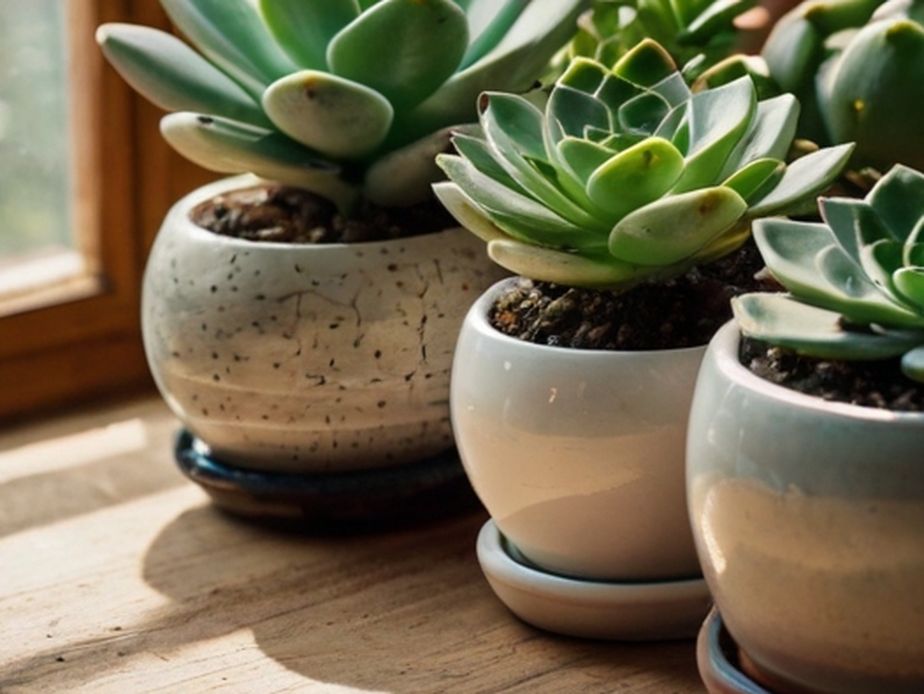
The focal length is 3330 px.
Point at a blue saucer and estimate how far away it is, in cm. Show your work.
Position in the image: (331, 491)
Opposite edges: (176, 466), (475, 501)
Apparent size = sqrt((475 - 176)^2 + (501 - 466)^2) = 301 px
True size: about 8.6 cm
Distance = focal length * true size / apparent size = 3330 * 8.6 / 301 = 95.1 cm
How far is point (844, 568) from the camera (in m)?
0.779
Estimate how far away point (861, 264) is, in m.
0.808
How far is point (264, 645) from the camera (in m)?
0.890
